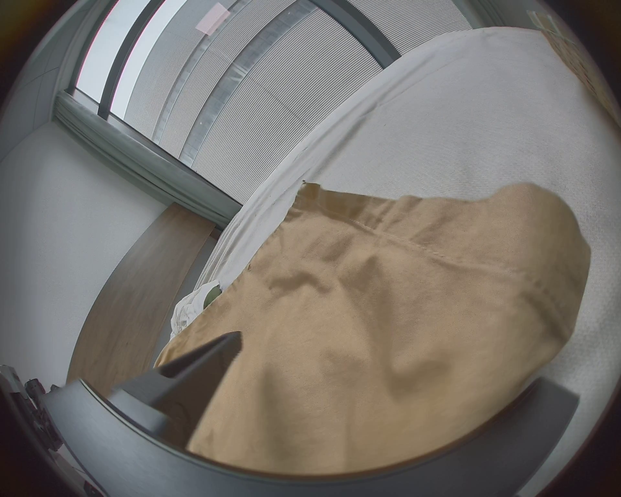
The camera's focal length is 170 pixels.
distance from camera to the point at (x=362, y=160) ... 17 cm
far object the point at (x=321, y=224) vs the point at (x=184, y=120) ... The point at (x=184, y=120)
the point at (x=373, y=361) distance from lens ... 6 cm
